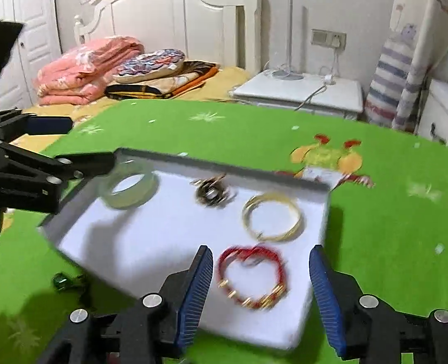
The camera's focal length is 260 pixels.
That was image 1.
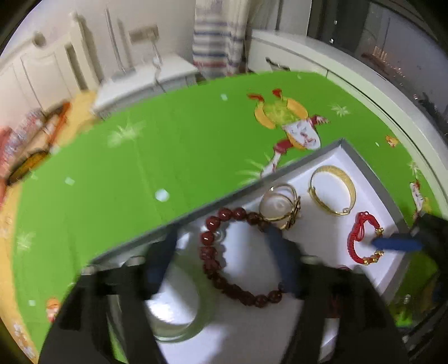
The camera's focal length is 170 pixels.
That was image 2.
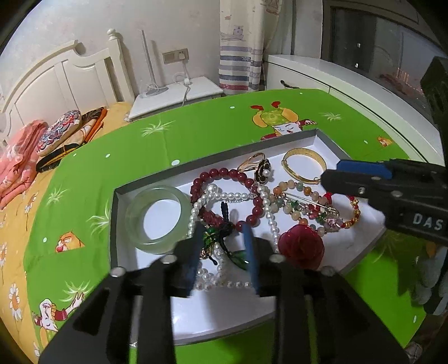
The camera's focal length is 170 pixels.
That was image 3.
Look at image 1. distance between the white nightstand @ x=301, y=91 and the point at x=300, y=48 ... 35 cm
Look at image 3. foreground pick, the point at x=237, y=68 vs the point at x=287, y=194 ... the point at x=287, y=194
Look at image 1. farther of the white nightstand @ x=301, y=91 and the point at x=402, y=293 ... the white nightstand @ x=301, y=91
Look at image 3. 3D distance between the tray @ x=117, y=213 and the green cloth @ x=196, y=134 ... 18 cm
